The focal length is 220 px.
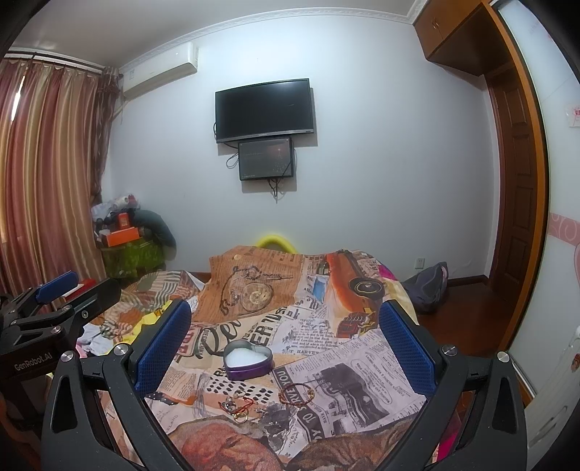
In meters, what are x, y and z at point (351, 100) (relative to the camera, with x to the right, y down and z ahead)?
(0.510, -1.026, 1.377)

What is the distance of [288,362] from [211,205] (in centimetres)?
152.7

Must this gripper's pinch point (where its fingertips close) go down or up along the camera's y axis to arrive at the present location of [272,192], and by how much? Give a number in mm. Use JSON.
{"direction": "up", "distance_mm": 380}

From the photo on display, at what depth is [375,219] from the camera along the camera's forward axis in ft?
5.19

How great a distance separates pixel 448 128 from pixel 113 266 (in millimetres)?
3000

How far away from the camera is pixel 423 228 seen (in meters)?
1.54

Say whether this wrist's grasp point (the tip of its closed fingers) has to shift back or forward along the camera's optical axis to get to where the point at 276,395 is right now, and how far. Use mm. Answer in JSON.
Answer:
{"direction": "forward", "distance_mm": 186}

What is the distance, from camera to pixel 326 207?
63.48 inches

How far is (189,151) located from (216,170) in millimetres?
311

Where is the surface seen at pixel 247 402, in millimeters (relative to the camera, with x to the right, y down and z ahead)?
(-56, 267, 293)

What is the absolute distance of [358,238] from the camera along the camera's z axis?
1.64 metres

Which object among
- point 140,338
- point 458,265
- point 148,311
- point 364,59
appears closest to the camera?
point 140,338

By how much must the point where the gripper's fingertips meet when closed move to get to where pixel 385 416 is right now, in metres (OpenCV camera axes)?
(0.157, 0.233, 0.104)

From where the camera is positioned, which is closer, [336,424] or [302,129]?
[336,424]

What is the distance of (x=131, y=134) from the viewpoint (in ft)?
5.42

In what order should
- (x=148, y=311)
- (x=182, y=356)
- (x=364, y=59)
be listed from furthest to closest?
1. (x=364, y=59)
2. (x=148, y=311)
3. (x=182, y=356)

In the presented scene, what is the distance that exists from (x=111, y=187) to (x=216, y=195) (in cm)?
129.9

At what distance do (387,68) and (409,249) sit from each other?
149.5 cm

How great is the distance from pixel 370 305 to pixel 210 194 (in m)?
1.44

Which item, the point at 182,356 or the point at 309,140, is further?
the point at 309,140

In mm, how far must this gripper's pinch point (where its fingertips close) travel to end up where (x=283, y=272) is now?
763

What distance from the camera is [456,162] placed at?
53.05 inches

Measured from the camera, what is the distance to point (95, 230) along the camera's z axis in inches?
56.52

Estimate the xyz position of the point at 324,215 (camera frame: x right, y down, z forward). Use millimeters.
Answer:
(310, -179, 1631)

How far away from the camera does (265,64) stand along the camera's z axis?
137.7cm

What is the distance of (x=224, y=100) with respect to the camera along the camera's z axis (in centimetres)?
142.7

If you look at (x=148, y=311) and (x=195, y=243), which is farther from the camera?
(x=195, y=243)
